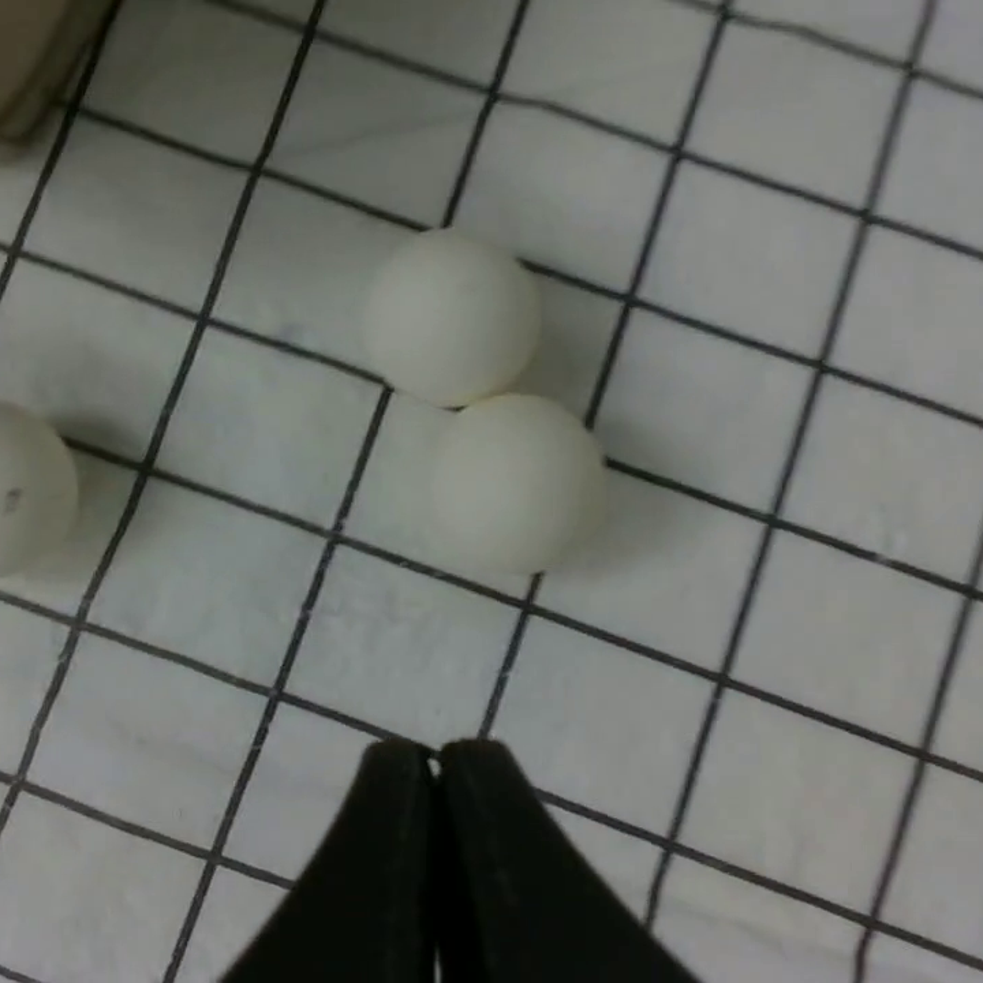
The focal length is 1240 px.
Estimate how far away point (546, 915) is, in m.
0.08
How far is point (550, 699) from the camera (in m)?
0.30
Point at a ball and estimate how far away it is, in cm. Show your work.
Location: (449, 311)
Opposite edges: (370, 285), (531, 353)
Size in pixels = √((531 − 370)² + (353 − 285)²) = 175 px
Actual size ≈ 4.2 cm
Distance from the camera = focal length × actual size / size in pixels = 1240 × 4.2 / 175 = 29.8 cm
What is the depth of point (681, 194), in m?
0.32
